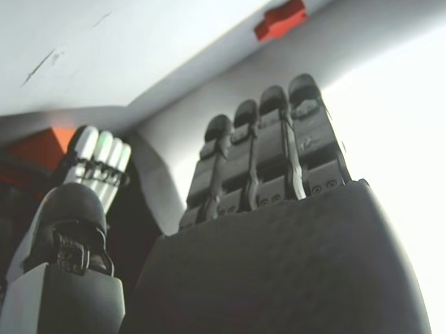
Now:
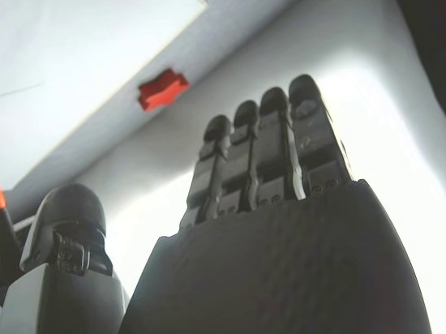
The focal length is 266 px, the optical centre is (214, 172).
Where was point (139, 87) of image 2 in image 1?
[266, 14]
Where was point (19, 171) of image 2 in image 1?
[141, 87]
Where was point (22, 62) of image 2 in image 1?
out of view
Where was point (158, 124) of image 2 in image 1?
[251, 63]
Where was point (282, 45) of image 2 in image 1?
out of view
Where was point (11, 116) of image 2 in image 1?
[185, 14]
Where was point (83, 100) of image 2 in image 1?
[230, 14]
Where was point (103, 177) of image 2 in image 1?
[186, 114]
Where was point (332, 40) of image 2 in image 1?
out of view
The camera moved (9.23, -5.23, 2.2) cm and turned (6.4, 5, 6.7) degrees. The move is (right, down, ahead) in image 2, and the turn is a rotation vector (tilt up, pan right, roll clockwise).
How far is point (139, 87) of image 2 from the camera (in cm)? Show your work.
In image 1: (266, 14)
Lens distortion: small
Without the rotation = (266, 14) rotated by (-6.4, -5, -6.7) degrees = (224, 50)
Parallax in x = 224 - 139 = 85 px
Pixels from centre = 224 - 214 = 10 px
Depth = (focal length · move right - pixels from centre · move ahead) / parallax = (266 · 9.23 - 10 · 2.2) / 85 = (2455.18 - 22) / 85 = 2433.18 / 85 = 28.6 cm
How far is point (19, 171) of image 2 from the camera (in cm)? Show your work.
In image 1: (141, 87)
Lens distortion: small
Without the rotation = (141, 87) rotated by (-6.4, -5, -6.7) degrees = (110, 127)
Parallax in x = 110 - 19 = 91 px
Pixels from centre = 110 - 214 = -104 px
Depth = (focal length · move right - pixels from centre · move ahead) / parallax = (266 · 9.23 - (-104) · 2.2) / 91 = (2455.18 - (-228.8)) / 91 = 2683.98 / 91 = 29.5 cm
